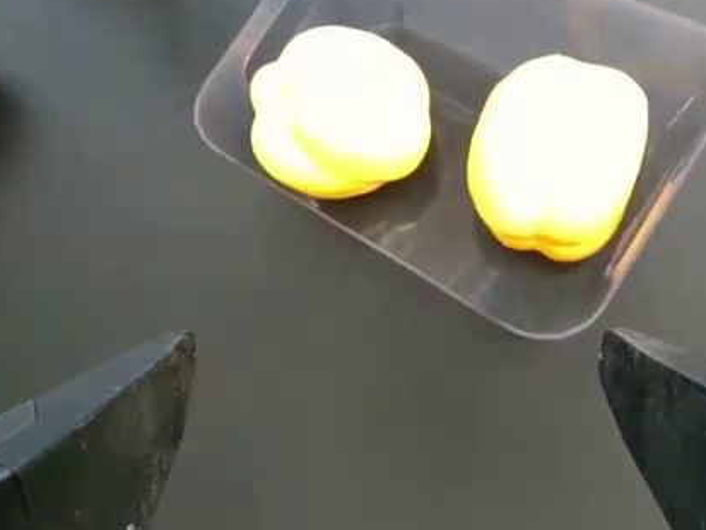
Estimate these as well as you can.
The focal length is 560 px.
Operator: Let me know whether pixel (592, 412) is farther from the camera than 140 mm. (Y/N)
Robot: Y
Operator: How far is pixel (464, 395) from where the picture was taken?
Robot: 278 mm
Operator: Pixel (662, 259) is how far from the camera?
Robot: 271 mm
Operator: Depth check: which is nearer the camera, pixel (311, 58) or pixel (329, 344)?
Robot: Pixel (311, 58)
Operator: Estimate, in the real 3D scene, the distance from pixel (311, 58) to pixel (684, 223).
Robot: 199 mm
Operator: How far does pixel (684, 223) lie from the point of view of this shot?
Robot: 273 mm
